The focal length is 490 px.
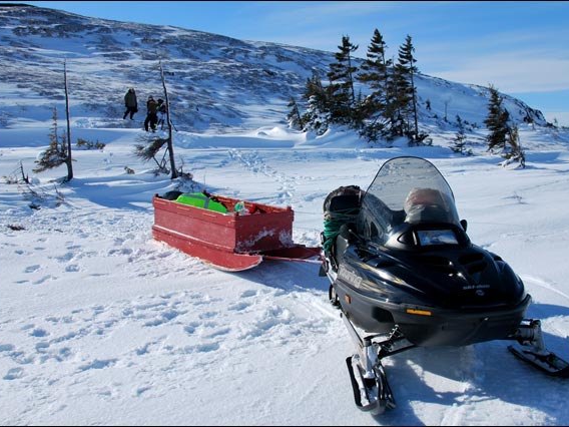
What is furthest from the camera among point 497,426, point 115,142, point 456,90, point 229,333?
point 456,90

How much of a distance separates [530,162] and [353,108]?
12.1m

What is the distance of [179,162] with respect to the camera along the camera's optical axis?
1665cm

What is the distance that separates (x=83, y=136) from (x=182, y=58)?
123 feet

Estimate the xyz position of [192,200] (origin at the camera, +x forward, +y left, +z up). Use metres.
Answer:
(7.18, 1.34, 0.18)

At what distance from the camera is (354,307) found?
352 cm

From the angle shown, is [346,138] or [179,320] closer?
[179,320]

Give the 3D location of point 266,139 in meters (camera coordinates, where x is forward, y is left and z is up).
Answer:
(23.31, 0.84, 3.51)

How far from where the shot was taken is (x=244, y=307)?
4864 mm

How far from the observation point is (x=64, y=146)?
1383 centimetres

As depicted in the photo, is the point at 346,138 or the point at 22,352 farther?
the point at 346,138

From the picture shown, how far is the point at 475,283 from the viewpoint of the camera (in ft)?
9.93

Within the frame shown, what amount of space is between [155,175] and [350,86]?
1931cm

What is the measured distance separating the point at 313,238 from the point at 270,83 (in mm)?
45180

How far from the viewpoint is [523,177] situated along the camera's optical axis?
1147 cm

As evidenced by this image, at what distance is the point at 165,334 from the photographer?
4158mm

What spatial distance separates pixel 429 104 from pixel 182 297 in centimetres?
4999

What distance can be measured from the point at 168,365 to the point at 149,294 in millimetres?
1739

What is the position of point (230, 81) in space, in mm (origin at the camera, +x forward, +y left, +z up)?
(48604, 5321, 13079)

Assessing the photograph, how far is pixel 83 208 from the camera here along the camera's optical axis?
10.6 meters

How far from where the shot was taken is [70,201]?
1125 centimetres

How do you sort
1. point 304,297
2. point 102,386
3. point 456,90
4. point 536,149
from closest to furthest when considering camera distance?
point 102,386 < point 304,297 < point 536,149 < point 456,90

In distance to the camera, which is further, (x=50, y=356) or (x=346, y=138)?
(x=346, y=138)
